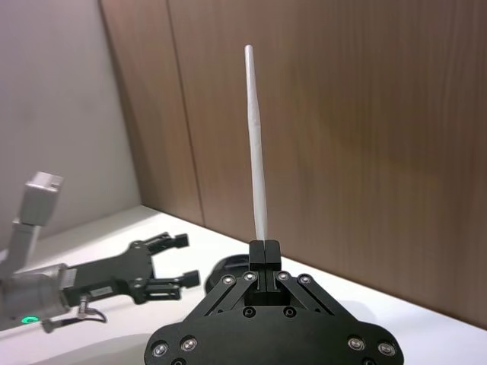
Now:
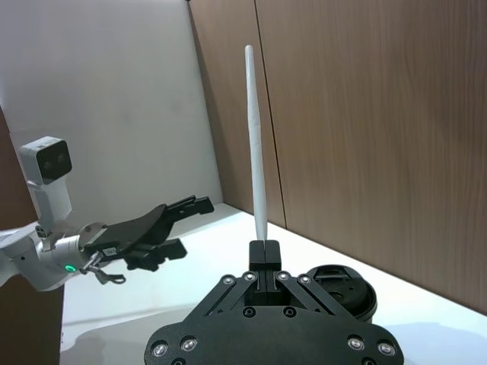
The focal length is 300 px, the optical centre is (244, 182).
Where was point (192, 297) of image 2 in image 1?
hidden
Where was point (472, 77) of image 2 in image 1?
[322, 69]
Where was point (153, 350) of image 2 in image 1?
on the gripper
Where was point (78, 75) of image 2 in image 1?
out of view
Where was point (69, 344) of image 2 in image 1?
out of view
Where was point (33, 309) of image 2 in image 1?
out of view
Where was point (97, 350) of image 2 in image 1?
out of view
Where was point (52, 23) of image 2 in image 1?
out of view
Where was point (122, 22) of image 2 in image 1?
out of view
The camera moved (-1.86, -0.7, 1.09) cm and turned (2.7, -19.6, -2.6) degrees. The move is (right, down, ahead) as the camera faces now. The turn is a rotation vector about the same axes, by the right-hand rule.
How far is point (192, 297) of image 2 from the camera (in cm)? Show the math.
In image 1: hidden, so can't triangulate
Estimated depth ≈ 53.4 cm
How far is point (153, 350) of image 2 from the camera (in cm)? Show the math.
In image 1: it moves with the camera, so can't triangulate
Estimated depth ≈ 10.5 cm
